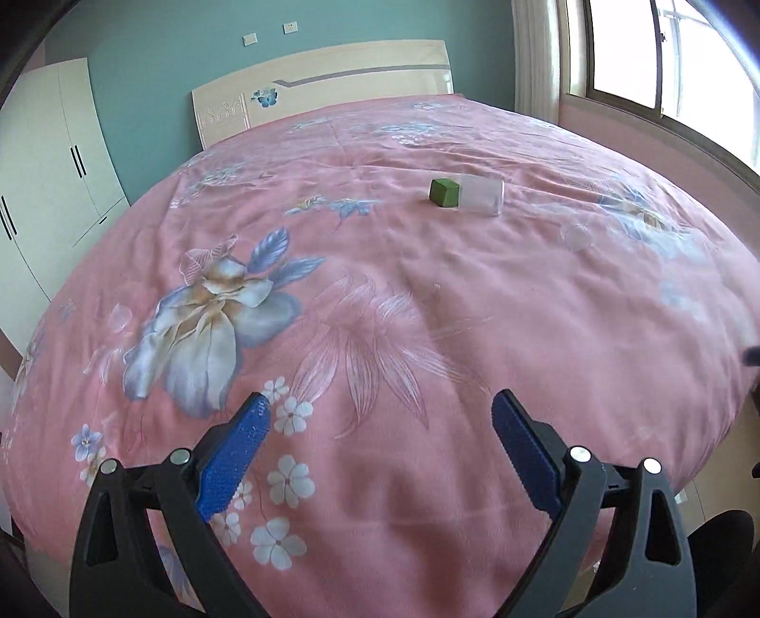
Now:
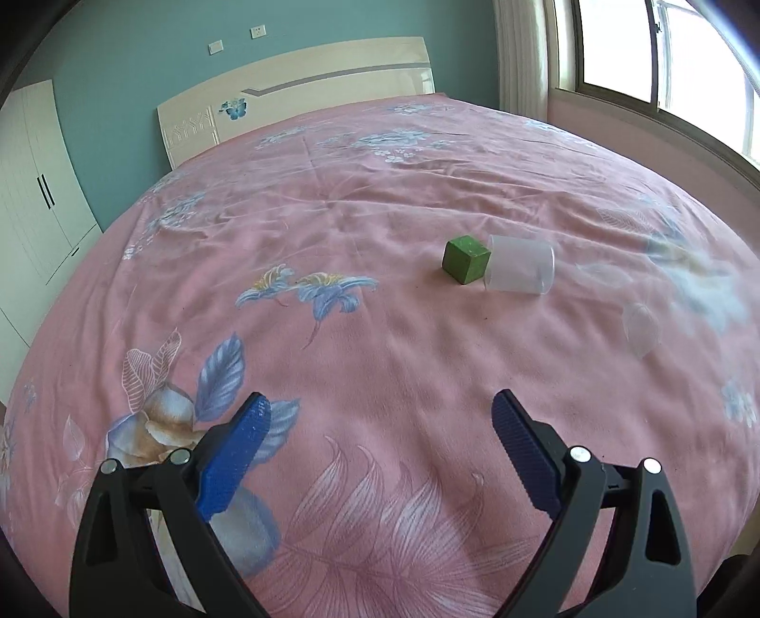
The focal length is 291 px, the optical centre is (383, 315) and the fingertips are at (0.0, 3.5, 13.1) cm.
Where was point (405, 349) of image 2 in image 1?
[398, 233]
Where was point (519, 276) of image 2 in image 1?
[482, 204]
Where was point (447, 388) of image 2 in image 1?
[422, 250]
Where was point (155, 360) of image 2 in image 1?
[214, 250]
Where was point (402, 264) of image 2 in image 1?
[402, 195]
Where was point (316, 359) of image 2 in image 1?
[338, 237]
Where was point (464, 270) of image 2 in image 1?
[442, 196]
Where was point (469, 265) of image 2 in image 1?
[445, 193]
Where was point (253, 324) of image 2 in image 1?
[297, 222]
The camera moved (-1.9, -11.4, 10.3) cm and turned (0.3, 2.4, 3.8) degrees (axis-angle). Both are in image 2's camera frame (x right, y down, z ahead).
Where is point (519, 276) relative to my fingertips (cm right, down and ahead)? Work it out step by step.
Same point in image 1: (482, 204)
Lens distortion: too large to triangulate
Estimated depth ≈ 22.6 cm
Right of the camera ≈ 11.6 cm
Down from the camera ≈ -3.3 cm
From the fingertips = (right, down, depth) - fingertips = (11.6, -3.3, 22.6) - (0.0, 3.5, 13.1) = (11.6, -6.8, 9.5) cm
Would closing now pinch that exact spot? no
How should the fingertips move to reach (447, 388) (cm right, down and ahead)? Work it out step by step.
Same point in image 1: (422, 250)
Lens distortion: small
With the camera's turn undone = (422, 250) rotated by (-0.3, -2.4, -3.8) degrees = (405, 250)
Shift in y = 250 - 388 = -138 px
Pixels from centre = 250 - 315 = -65 px
Depth = (focal length · move down - pixels from centre · move ahead) / shift = (291 · (-11.4) - (-65) · 10.3) / (-138) = (-3317.4 - (-669.5)) / (-138) = -2647.9 / (-138) = 19.2 cm
Right of the camera ≈ 4.4 cm
Down from the camera ≈ 5.0 cm
From the fingertips = (right, down, depth) - fingertips = (4.4, 5.0, 19.2) - (0.0, 3.5, 13.1) = (4.4, 1.5, 6.1) cm
Would closing now pinch that exact spot? no
